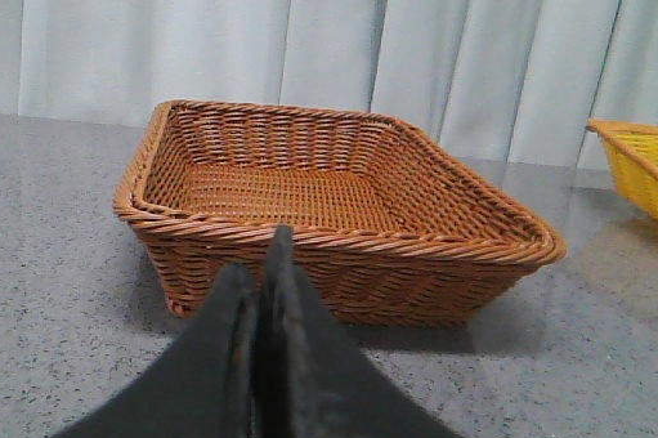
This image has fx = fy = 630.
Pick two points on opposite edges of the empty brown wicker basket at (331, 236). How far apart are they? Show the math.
Physical size ≈ 24.1 cm
Edge pixels: (113, 205), (549, 224)
Size in pixels = √((549 − 113)² + (224 − 205)²) = 436 px
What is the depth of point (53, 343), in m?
0.312
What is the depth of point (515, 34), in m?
0.791
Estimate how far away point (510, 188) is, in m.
0.692
